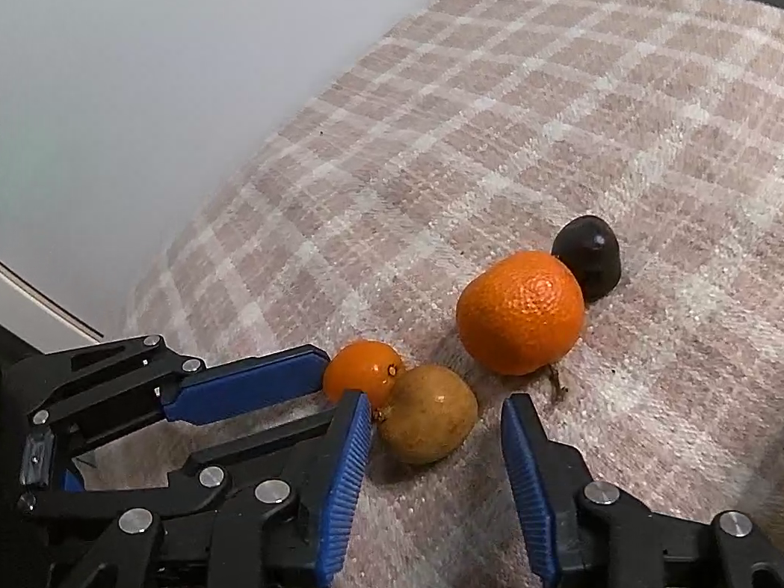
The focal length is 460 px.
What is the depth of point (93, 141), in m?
0.245
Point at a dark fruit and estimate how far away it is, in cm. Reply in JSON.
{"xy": [587, 246], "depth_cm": 13.3}
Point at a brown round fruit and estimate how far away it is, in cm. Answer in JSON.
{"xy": [429, 415], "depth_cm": 12.1}
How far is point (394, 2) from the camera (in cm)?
32.2
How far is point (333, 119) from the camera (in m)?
0.280
